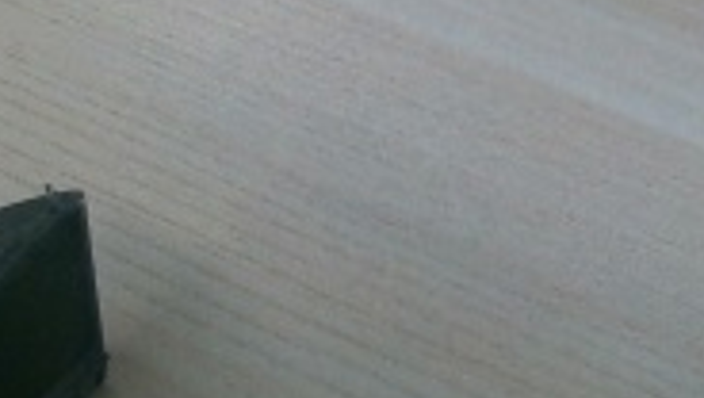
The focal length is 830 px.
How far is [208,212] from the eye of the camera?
4.37 inches

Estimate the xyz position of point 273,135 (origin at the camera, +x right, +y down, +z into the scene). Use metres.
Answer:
(-0.011, -0.009, 0.116)

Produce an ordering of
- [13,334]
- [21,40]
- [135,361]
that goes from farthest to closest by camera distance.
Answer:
[21,40] > [135,361] > [13,334]

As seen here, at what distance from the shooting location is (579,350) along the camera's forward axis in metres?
0.100

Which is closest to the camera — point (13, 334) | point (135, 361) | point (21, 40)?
point (13, 334)

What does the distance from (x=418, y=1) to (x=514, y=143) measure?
28 millimetres

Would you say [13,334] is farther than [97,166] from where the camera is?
No

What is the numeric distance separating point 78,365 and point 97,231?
3.0cm

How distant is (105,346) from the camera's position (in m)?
0.105

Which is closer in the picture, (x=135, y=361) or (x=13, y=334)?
(x=13, y=334)

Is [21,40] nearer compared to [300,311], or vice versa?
[300,311]

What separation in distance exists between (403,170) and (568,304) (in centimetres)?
2.8

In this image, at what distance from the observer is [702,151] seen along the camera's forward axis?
11.1 centimetres

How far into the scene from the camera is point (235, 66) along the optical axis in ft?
0.396

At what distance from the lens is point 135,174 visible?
11.4 cm

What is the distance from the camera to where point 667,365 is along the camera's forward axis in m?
0.099

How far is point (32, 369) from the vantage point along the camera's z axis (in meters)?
0.076

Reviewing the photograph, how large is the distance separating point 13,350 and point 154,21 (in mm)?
65

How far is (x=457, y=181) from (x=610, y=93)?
2.6cm

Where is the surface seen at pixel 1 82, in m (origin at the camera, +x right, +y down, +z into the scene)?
(-0.050, -0.017, 0.122)

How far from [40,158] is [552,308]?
7.1cm

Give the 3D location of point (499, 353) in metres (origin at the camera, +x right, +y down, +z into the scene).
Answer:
(0.018, 0.019, 0.101)

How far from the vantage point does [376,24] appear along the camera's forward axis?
0.123m
